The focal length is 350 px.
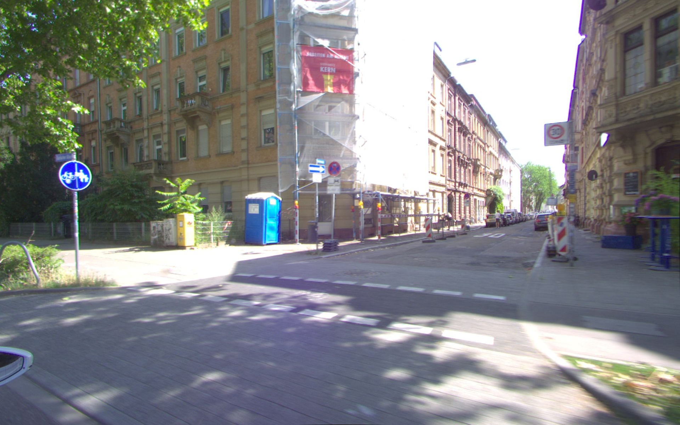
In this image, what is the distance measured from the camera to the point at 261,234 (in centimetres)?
1525

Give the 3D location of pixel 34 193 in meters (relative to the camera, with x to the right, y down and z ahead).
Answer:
(-20.20, -1.64, 22.95)

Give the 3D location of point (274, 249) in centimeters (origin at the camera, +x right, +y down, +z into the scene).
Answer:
(-265, 118, 1392)

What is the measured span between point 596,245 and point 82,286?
1753 centimetres

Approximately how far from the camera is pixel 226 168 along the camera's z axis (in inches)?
845

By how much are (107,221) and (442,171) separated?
28.9 metres

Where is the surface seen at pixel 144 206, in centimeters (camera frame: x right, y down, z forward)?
(-983, -61, 1746)

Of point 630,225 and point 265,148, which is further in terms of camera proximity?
point 265,148

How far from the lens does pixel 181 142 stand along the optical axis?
2447 cm

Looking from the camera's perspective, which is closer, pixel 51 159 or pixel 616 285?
pixel 616 285

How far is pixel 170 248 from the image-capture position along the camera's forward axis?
13.8 m

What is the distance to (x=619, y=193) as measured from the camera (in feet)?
43.4

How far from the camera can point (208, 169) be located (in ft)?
74.2

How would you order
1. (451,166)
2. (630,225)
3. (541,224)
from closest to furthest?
(630,225) < (541,224) < (451,166)

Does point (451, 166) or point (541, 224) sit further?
point (451, 166)

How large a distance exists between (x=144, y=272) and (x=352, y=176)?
11573mm

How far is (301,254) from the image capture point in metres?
12.7

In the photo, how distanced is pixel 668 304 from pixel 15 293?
1137cm

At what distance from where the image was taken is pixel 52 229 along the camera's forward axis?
22.4 meters

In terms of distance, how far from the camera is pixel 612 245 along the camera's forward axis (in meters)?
12.8

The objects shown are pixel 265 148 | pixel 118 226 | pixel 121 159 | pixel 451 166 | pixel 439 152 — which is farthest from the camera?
pixel 451 166

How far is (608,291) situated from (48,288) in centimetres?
1059

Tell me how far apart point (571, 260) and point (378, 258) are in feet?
19.1
